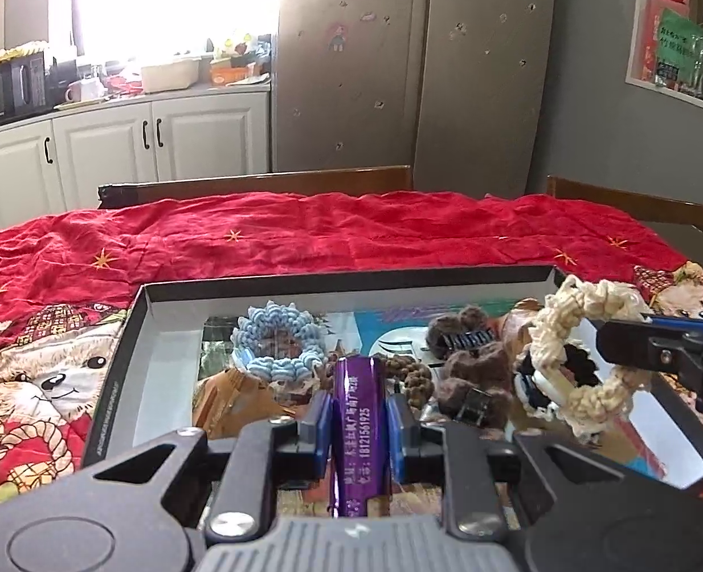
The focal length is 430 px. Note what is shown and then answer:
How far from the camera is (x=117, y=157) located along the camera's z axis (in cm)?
146.1

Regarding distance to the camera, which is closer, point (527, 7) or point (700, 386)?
point (700, 386)

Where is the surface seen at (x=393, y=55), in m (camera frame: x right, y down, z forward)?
(0.127, -0.707, 1.157)

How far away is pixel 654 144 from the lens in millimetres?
939

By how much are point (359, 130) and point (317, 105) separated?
157mm

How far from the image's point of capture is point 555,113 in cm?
132.2

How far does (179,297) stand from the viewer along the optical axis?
27.6 centimetres

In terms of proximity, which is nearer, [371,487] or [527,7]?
[371,487]

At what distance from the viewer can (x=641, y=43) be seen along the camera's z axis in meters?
0.88

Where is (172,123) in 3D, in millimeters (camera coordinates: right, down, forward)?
(-693, -632, 1453)

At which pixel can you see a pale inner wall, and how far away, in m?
(134, 370), 0.230 m

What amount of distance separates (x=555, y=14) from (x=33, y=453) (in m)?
1.76

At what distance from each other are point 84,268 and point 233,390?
260mm

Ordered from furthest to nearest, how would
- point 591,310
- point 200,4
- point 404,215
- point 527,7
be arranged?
point 200,4 → point 527,7 → point 404,215 → point 591,310

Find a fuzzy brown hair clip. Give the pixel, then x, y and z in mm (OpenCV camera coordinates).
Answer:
[477,377], at (72, 52, 230)

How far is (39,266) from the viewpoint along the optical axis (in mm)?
338

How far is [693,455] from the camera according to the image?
0.17 meters

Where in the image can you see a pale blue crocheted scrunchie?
[275,345]

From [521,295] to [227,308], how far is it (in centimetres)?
23.1

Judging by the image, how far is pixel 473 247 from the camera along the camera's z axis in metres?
0.43
